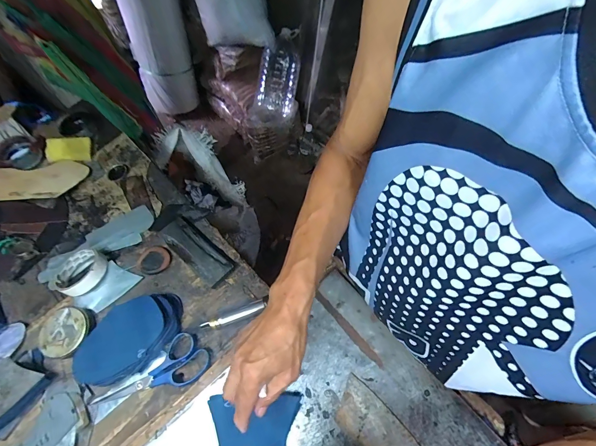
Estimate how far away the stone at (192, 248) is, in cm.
54.2
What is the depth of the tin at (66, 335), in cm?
48.6
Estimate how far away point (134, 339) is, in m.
0.45
